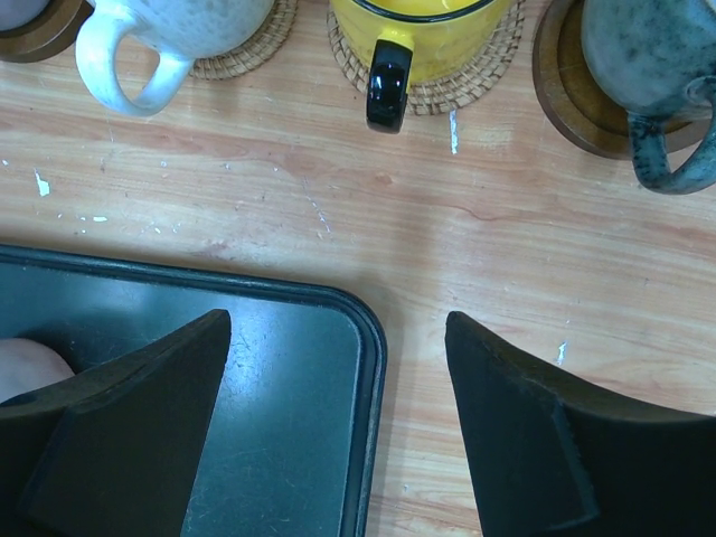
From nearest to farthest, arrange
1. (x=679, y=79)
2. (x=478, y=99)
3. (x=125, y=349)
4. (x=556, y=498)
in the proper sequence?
(x=556, y=498), (x=679, y=79), (x=478, y=99), (x=125, y=349)

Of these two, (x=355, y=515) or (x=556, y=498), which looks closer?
(x=556, y=498)

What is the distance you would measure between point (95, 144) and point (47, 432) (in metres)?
0.251

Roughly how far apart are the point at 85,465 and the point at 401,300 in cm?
20.0

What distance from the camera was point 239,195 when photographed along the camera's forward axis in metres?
0.259

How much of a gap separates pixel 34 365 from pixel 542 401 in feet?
0.924

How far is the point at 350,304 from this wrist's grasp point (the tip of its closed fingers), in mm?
87

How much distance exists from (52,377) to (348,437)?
0.178 metres

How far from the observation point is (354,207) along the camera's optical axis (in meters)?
0.254

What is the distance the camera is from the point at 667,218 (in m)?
0.239

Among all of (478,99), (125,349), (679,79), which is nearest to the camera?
(679,79)

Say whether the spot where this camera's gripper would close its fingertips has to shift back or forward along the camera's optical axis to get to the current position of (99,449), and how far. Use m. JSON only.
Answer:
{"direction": "back", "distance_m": 0.075}

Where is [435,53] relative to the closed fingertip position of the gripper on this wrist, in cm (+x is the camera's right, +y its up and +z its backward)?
(4.0, 10.8, -3.1)

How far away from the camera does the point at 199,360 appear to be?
0.397 ft

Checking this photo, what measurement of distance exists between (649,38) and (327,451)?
0.853ft

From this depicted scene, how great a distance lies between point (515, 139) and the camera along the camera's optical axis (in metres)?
0.242

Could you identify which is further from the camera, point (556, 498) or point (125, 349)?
point (125, 349)

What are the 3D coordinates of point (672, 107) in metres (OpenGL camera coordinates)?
(0.137, 0.068, -0.186)

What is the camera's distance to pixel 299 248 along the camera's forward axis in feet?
0.849

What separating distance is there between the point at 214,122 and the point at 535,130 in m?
0.184

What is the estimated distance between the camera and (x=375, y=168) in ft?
0.822

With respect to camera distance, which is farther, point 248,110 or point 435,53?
point 248,110

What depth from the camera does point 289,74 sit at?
249 mm

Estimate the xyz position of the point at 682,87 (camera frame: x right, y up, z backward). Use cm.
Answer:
(13.0, 7.0, -17.0)

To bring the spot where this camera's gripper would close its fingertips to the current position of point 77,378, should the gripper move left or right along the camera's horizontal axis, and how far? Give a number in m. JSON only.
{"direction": "left", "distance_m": 0.050}

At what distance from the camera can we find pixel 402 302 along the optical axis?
25.6 cm

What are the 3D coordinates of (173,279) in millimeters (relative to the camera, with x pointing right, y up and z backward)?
(-108, -8, -258)
